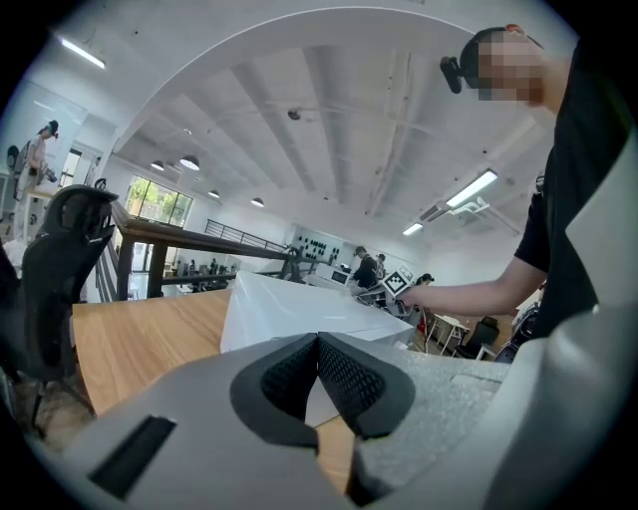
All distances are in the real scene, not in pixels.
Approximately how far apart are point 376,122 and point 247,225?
19.842 ft

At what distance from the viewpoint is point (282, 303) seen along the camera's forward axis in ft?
0.890

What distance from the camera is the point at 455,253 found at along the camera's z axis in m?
3.501

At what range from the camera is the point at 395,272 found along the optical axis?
429 mm

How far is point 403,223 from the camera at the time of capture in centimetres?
528.7

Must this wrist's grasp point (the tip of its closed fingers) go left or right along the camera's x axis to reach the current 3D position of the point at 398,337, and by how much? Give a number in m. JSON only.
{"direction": "right", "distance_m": 0.199}

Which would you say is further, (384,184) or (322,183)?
(322,183)

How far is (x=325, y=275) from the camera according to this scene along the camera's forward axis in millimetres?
2763

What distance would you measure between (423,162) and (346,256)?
4145 millimetres

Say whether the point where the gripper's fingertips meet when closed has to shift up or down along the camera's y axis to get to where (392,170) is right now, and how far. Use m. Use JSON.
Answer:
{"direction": "up", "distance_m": 1.895}

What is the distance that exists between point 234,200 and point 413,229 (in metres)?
7.441

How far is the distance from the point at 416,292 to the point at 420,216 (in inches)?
149.43

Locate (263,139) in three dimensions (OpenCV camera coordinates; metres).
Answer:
(-1.503, -3.253, 3.459)

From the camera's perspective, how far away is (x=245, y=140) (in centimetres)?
354.8

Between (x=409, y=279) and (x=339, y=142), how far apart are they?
363.1 cm

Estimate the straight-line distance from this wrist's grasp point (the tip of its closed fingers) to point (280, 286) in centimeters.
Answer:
29.0

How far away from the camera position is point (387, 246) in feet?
17.474

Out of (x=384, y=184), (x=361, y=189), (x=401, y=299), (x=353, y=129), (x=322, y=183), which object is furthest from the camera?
(x=322, y=183)

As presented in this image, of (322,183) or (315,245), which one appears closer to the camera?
(322,183)

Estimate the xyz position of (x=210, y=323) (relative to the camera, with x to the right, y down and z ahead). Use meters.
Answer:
(-0.398, 0.249, 0.467)

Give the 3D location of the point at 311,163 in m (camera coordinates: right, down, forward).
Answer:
(-0.193, -2.862, 4.225)

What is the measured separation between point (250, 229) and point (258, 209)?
37.83 inches

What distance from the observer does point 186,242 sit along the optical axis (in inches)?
22.89

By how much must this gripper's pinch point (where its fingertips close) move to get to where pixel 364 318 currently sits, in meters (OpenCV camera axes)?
(0.109, 0.102, 0.245)

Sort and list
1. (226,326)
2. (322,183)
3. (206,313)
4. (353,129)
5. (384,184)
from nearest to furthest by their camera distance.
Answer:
(226,326)
(206,313)
(353,129)
(384,184)
(322,183)

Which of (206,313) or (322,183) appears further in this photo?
(322,183)

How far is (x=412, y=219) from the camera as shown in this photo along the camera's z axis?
15.069 ft
